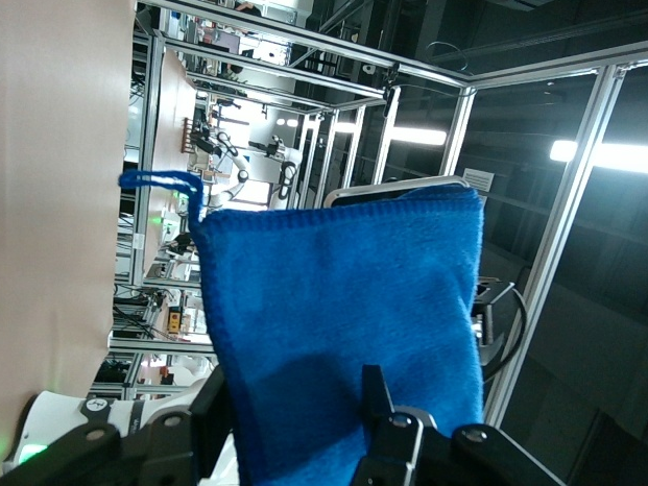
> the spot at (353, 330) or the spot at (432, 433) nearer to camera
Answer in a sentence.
The spot at (432, 433) sits closer.
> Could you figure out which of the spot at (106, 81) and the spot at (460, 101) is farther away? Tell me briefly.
Looks like the spot at (460, 101).
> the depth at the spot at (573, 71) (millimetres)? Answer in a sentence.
The spot at (573, 71) sits about 1002 mm away.
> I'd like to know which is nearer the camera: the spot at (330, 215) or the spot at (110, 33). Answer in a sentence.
The spot at (330, 215) is closer to the camera.
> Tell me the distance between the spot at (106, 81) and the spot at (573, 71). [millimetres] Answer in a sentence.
My estimate is 1193 mm.
